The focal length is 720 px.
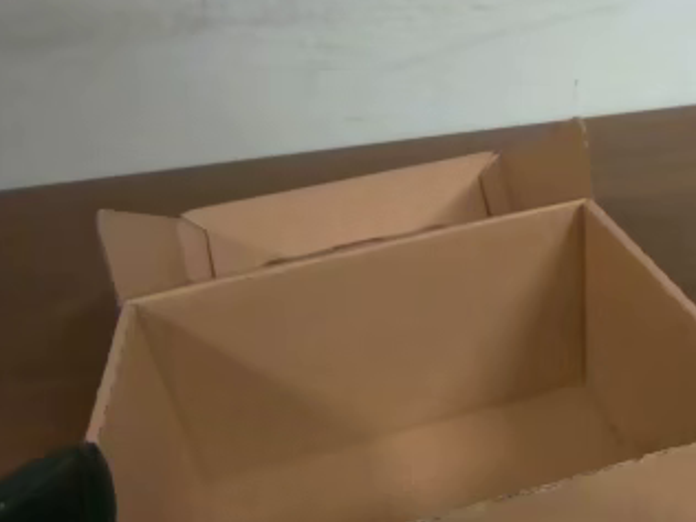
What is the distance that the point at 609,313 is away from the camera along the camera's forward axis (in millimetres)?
289

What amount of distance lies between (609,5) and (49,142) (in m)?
0.486

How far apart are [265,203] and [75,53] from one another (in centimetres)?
28.8

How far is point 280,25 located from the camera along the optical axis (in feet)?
1.916

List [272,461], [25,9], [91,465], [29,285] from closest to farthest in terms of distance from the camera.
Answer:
[91,465]
[272,461]
[29,285]
[25,9]

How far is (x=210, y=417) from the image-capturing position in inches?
12.62

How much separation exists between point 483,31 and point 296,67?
0.158 metres

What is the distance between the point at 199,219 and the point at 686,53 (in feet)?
1.396

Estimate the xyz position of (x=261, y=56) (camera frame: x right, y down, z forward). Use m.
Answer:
(-0.069, -0.169, 0.599)

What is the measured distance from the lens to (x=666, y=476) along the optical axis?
178 millimetres

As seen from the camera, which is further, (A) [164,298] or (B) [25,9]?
(B) [25,9]

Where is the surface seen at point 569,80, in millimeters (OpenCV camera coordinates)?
(190, -156, 588)

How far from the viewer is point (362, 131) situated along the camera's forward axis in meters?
0.627

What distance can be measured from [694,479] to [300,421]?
0.608ft

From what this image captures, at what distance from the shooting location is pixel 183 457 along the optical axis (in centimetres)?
31.5

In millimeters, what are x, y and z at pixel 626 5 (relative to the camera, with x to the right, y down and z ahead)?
(228, -210, 550)

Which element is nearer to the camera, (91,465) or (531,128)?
(91,465)

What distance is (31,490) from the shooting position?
0.286 ft

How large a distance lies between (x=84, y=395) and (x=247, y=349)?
0.148 meters

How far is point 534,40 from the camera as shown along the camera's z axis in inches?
22.52

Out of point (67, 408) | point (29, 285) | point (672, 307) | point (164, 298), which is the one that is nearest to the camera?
point (672, 307)

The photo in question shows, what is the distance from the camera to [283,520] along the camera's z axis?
1.023 ft

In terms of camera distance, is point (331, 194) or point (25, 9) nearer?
point (331, 194)
